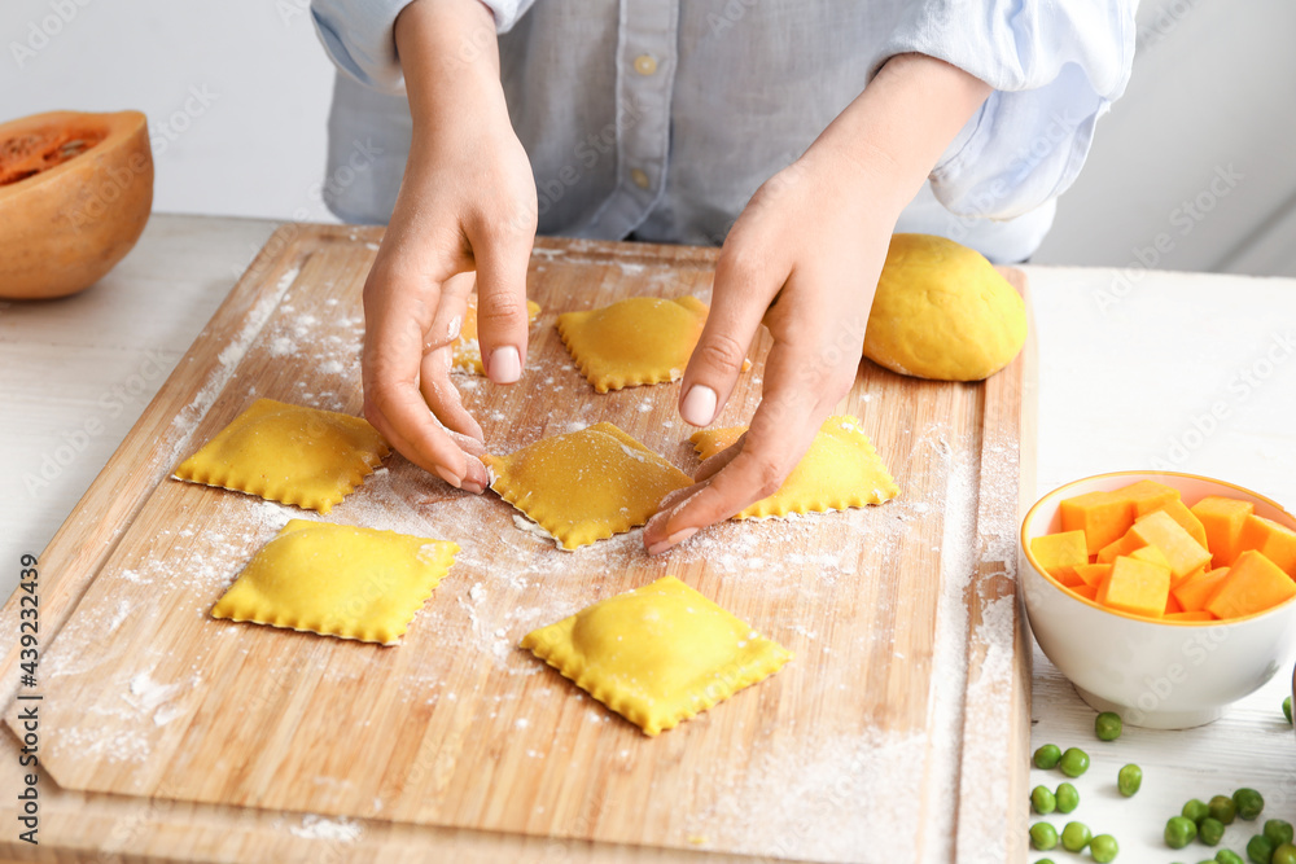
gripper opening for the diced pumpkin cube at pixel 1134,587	2 cm
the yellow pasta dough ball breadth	7 cm
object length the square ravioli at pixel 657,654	9 cm
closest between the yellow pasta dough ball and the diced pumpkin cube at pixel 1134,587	The diced pumpkin cube
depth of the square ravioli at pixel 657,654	55 cm
